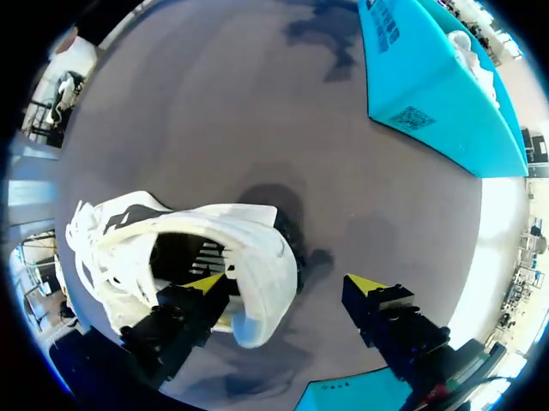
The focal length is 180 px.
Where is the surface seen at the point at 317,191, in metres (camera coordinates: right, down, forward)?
(0.032, -0.020, 0.183)

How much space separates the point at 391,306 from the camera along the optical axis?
63 millimetres

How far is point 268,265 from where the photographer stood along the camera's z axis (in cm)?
8.6

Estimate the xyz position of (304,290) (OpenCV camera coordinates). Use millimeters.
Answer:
(19, 90, 187)

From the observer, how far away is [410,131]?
0.173m

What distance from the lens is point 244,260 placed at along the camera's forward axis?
0.263ft

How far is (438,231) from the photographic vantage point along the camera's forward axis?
0.659ft

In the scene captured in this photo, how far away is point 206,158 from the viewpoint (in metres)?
0.172

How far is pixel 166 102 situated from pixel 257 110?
0.126m

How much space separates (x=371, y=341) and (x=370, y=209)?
0.493 feet

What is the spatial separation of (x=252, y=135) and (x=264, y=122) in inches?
0.79

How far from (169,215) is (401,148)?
10.00 inches

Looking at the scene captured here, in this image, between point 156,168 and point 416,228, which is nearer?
point 156,168

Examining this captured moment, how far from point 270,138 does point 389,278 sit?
22.3cm

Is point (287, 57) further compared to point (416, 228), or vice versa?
point (416, 228)

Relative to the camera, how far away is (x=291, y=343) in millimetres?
191

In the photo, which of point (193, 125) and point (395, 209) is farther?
point (395, 209)

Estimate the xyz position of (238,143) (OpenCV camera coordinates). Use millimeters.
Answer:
(-50, -70, 173)

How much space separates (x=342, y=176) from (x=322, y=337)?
206 millimetres

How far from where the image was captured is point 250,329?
6.6cm

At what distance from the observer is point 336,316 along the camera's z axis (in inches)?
7.61
